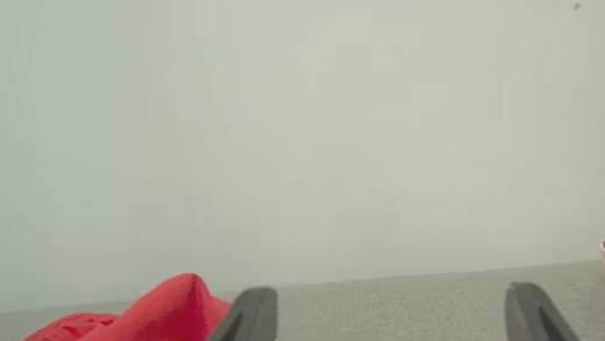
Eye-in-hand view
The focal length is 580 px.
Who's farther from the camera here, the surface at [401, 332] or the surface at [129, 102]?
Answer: My answer is the surface at [129, 102].
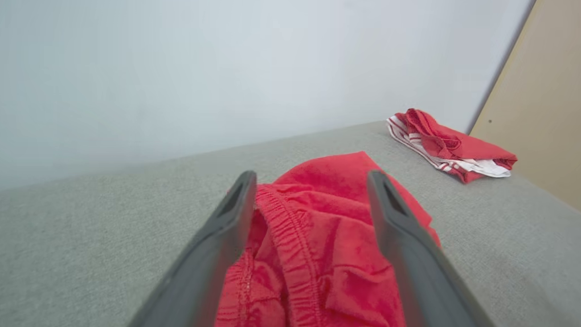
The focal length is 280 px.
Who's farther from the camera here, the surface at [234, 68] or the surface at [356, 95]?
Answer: My answer is the surface at [356, 95].
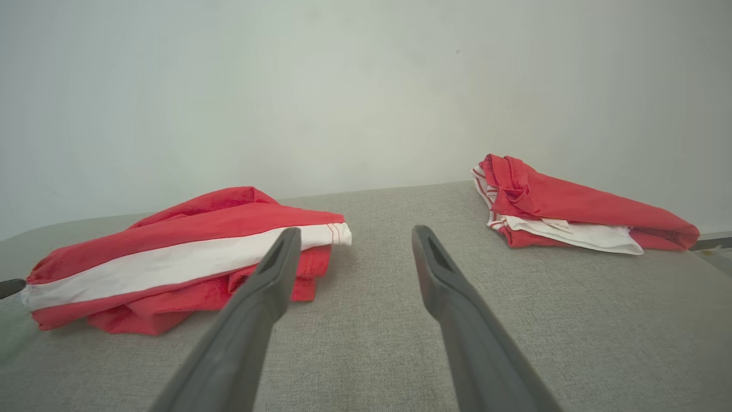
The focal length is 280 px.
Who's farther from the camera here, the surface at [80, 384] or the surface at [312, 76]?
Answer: My answer is the surface at [312, 76].
